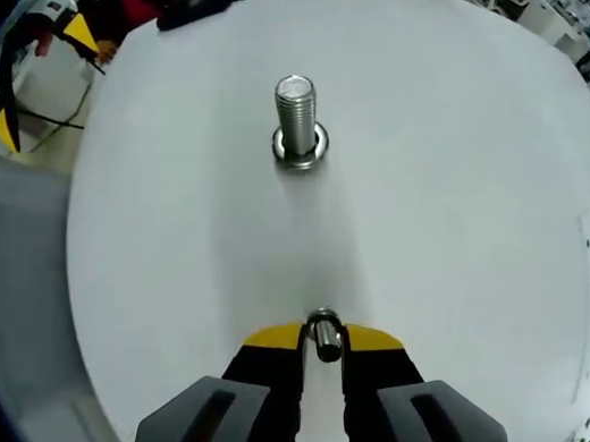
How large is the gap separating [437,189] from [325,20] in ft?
0.715

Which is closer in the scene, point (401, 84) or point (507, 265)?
point (507, 265)

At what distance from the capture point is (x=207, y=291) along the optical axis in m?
0.145

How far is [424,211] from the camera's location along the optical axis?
147 mm

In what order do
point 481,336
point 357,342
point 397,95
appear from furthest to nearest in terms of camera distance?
point 397,95 > point 481,336 > point 357,342

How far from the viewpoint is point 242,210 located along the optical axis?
15.5 cm

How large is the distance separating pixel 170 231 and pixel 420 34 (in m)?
0.325

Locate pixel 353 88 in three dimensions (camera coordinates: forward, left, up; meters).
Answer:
(0.172, -0.046, 0.108)

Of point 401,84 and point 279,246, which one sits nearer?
point 279,246

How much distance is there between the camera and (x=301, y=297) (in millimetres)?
141

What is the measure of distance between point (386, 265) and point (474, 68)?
25.4 centimetres

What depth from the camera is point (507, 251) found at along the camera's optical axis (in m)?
0.135

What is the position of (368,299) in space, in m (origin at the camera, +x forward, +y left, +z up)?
(0.138, -0.044, -0.049)

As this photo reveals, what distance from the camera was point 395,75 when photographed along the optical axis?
174 millimetres

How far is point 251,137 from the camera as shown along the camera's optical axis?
0.547 feet

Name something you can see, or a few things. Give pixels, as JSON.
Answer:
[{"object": "slim silver upright bolt", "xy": [326, 334]}]

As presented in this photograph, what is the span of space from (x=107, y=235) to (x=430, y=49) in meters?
0.367

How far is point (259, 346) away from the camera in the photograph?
8.1 cm
